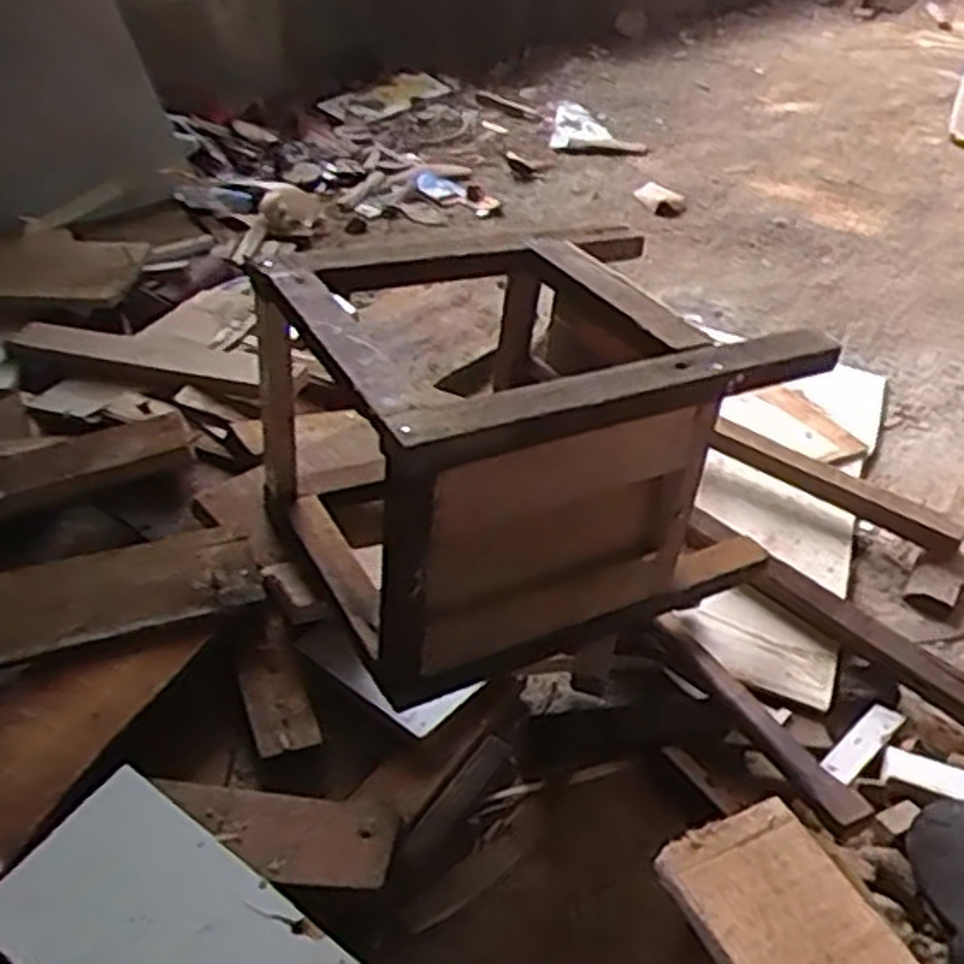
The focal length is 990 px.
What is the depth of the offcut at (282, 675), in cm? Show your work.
Opposite edges: (265, 609), (307, 748)
Real size ≈ 10.6 cm
Size in the image = sqrt((307 - 265)^2 + (748 - 609)^2) = 145 px
Depth = focal length * real size / size in the image = 990 * 10.6 / 145 = 72.4 cm
